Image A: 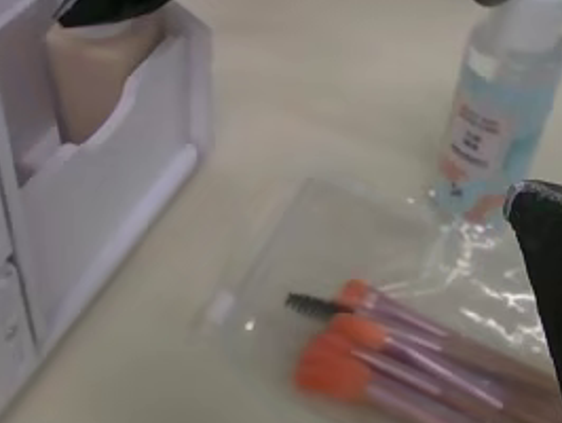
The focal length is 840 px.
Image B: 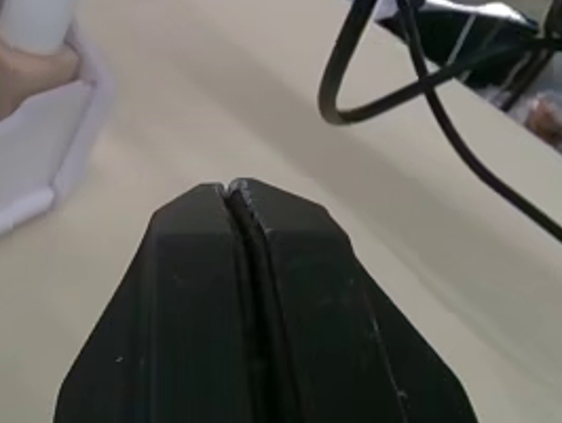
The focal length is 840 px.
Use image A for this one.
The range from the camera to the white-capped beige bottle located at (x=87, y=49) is 272 mm.
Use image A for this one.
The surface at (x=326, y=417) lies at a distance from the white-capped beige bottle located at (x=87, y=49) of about 142 mm.
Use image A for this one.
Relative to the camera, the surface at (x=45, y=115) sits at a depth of 273 mm.
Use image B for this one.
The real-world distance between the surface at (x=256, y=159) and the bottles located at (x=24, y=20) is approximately 196 mm.
